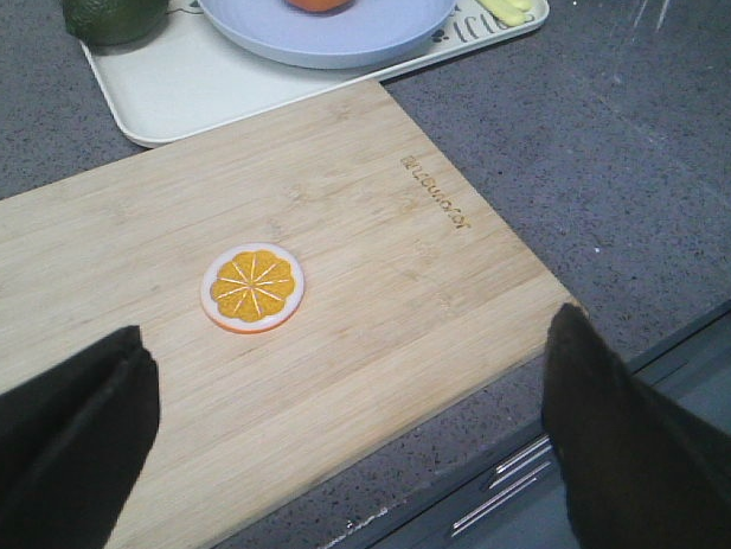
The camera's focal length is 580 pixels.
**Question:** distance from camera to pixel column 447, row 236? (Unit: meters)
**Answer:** about 0.353 meters

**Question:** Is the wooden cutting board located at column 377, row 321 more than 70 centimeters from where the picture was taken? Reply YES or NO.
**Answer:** NO

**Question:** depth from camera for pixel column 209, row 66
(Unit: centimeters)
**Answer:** about 45.5 centimeters

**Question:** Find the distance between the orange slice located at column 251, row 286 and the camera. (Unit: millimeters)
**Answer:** about 325 millimeters

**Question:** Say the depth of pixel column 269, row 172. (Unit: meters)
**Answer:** about 0.378 meters

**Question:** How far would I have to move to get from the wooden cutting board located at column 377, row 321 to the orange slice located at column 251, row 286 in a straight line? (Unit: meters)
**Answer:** about 0.073 meters

